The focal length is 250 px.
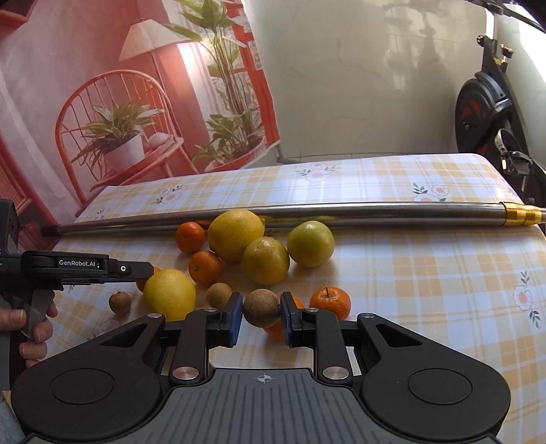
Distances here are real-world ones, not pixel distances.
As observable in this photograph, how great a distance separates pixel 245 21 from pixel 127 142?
726 mm

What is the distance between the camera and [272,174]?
42.1cm

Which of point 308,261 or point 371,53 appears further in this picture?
point 371,53

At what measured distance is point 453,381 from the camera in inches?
1.71

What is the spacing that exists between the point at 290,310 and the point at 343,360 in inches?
1.77

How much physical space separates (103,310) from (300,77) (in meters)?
1.259

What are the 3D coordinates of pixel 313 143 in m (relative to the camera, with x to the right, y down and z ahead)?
(0.283, -0.527, 1.317)

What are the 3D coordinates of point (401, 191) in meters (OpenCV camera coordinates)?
(0.190, -0.065, 0.309)

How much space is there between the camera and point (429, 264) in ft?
0.719

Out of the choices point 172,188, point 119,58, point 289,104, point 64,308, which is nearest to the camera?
point 64,308

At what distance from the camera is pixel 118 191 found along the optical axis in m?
0.567

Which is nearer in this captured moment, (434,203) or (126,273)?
(126,273)

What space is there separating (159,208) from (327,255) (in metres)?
0.323

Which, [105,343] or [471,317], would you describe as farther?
[471,317]

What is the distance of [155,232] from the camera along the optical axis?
0.381 meters

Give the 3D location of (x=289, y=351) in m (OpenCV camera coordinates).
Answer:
(0.023, 0.097, 0.203)

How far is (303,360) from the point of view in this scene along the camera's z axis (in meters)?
0.194

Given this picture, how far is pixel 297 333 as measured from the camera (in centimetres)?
9.1

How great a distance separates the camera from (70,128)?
1.768ft

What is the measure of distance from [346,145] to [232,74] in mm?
731

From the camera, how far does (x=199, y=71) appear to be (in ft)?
2.538

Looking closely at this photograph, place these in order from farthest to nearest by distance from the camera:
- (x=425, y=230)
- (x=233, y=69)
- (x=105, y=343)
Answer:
(x=233, y=69)
(x=425, y=230)
(x=105, y=343)

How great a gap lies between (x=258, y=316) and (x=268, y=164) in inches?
46.25
